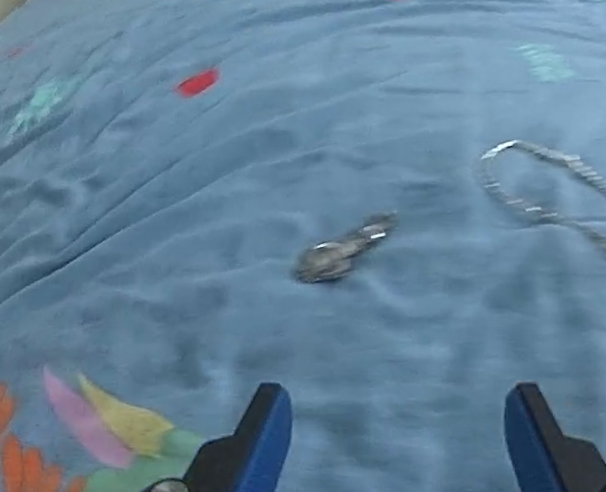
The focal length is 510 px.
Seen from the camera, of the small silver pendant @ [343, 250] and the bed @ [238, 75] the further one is the bed.
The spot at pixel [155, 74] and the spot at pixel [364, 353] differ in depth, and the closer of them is the spot at pixel [364, 353].
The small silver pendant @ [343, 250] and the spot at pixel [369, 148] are 4 in apart.
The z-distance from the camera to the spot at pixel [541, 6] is 24 in.
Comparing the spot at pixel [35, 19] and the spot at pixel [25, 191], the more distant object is the spot at pixel [35, 19].
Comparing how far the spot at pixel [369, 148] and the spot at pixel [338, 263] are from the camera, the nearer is the spot at pixel [338, 263].
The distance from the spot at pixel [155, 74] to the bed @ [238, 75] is 4 in.
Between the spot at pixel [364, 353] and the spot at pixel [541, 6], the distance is 24 in.
